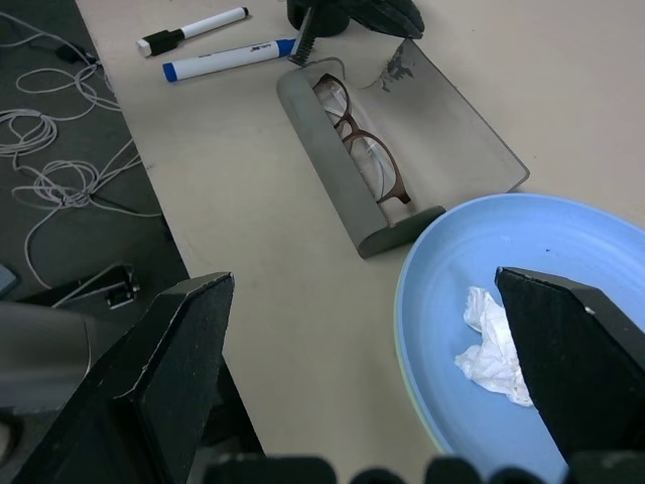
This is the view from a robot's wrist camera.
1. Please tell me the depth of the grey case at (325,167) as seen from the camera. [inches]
~9.6 in
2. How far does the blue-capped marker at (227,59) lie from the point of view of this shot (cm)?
~31.5 cm
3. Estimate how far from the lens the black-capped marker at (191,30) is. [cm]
~33.6 cm
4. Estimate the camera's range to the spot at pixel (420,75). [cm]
~31.0 cm
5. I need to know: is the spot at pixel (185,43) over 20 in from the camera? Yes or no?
no
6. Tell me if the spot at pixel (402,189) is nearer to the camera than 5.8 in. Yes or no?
no
